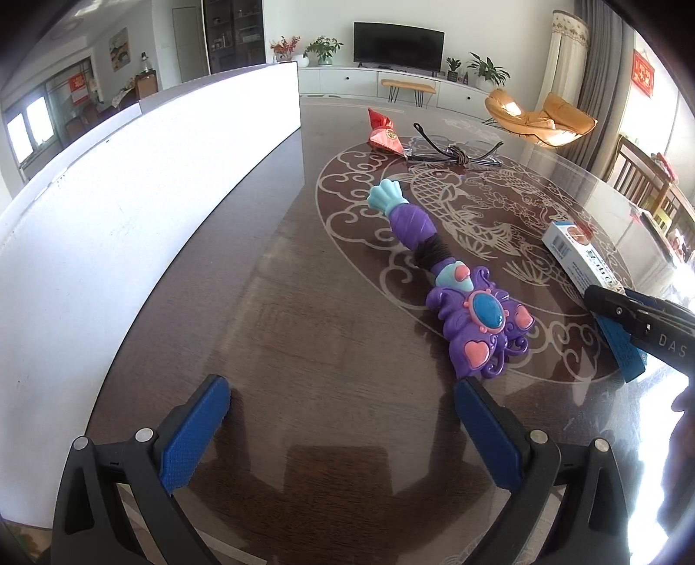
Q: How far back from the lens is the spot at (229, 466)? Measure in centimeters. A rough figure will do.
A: I'd say 9 cm.
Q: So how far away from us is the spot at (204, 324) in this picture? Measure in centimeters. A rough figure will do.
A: The spot at (204, 324) sits about 14 cm away.
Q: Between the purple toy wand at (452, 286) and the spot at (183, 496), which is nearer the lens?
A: The spot at (183, 496), it seems.
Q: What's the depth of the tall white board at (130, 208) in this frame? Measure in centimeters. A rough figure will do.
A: Roughly 11 cm from the viewpoint.
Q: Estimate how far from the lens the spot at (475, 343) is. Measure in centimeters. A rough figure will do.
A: 11 cm from the camera.
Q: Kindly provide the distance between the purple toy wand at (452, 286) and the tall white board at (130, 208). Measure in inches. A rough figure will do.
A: My estimate is 7 in.
